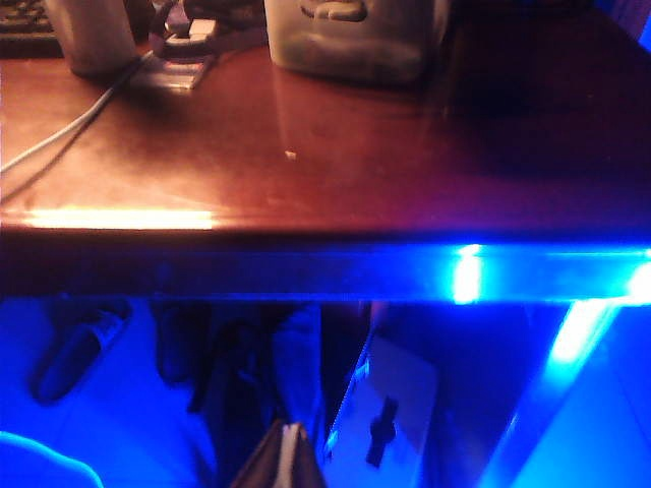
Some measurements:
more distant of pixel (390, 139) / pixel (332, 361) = pixel (332, 361)
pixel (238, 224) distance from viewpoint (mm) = 274
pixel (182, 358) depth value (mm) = 1034
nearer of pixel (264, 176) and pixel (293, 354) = pixel (264, 176)
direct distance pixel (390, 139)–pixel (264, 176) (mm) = 97
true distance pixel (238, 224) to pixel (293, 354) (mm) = 479
